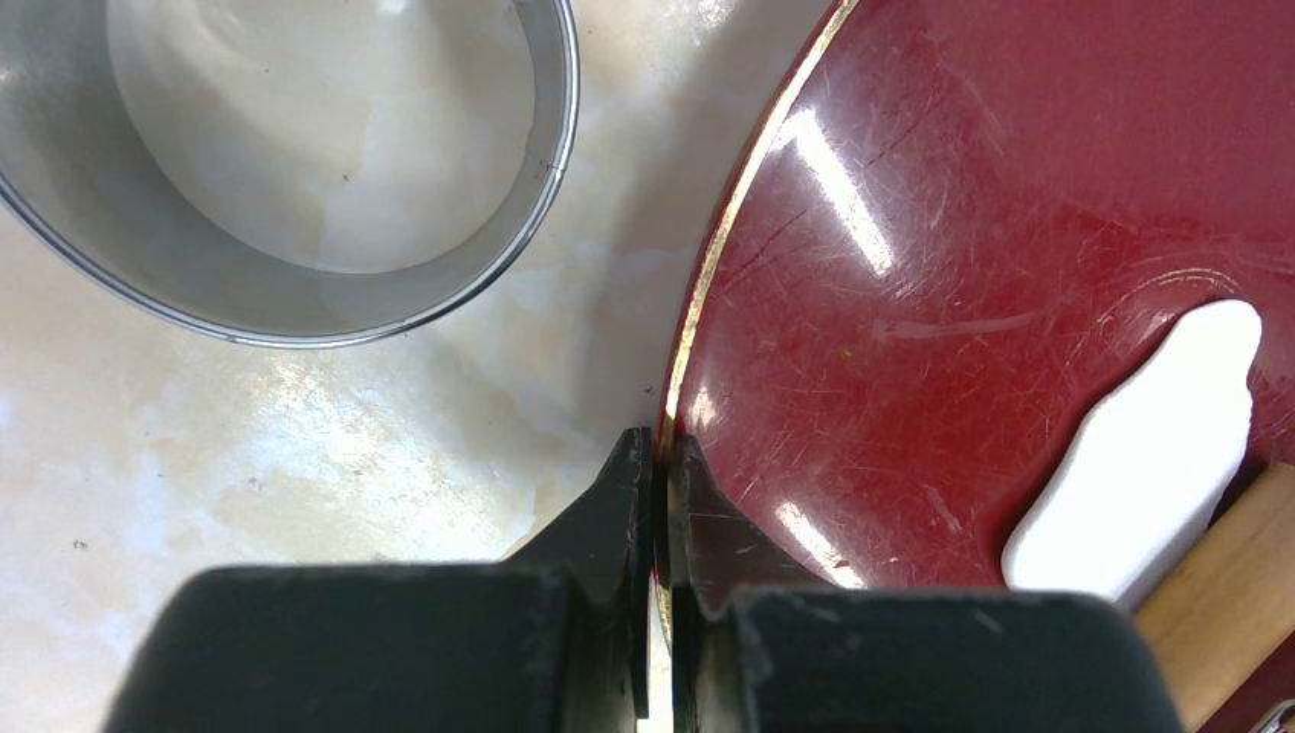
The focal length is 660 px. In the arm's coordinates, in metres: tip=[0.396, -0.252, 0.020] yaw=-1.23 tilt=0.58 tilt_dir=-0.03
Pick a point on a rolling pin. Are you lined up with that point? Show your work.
Rolling pin: pixel (1216, 617)
Spot straight below the gripper: (657, 450)
Gap right in the picture ≈ 0.164 m
Gap up in the picture ≈ -0.064 m
Picture right, in the arm's axes = (cos(yaw), sin(yaw)) = (cos(-1.23), sin(-1.23)) = (0.334, -0.942)
Picture up, in the arm's axes = (-sin(yaw), cos(yaw)) = (0.942, 0.334)
Move = gap right * picture right + gap up * picture up = 0.164 * (0.334, -0.942) + (-0.064) * (0.942, 0.334) = (-0.006, -0.176) m
New position = tip + move = (0.396, -0.252) + (-0.006, -0.176) = (0.390, -0.428) m
Distance to move = sqrt((-0.006)^2 + (-0.176)^2) = 0.176 m
Lined up (within 0.02 m)? 0.176 >= 0.02, so no
